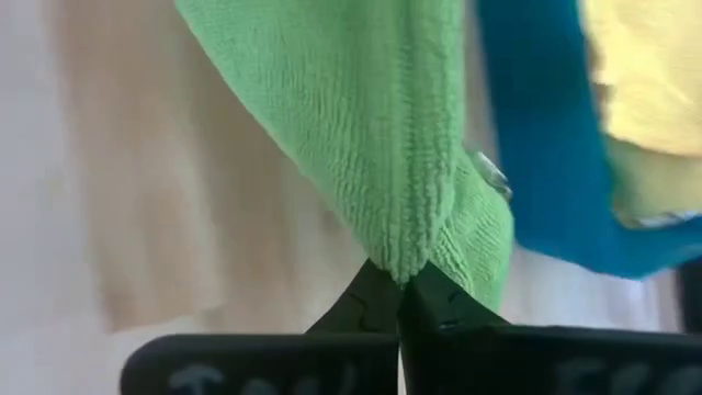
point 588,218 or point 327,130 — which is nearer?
point 327,130

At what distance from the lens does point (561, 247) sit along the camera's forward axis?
0.195 metres

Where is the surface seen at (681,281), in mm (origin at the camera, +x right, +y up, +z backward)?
(279, -69, -299)

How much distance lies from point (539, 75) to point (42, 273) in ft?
0.790

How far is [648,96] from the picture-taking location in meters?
0.210

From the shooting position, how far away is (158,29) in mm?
153

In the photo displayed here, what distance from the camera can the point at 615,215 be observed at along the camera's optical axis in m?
0.244

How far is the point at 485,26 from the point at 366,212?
0.178 metres

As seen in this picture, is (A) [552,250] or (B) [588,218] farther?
(A) [552,250]

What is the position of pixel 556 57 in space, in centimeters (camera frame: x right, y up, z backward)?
(10.0, 7.0, -17.3)

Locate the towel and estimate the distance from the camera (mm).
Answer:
[409,255], 94 mm

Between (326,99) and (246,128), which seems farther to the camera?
(246,128)

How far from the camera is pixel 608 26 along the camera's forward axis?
213mm

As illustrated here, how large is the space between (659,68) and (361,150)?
0.741 ft

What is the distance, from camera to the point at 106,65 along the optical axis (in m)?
0.145

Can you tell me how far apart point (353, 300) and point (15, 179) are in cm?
14.4

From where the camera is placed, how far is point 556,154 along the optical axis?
185 mm

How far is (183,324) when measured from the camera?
15.3cm
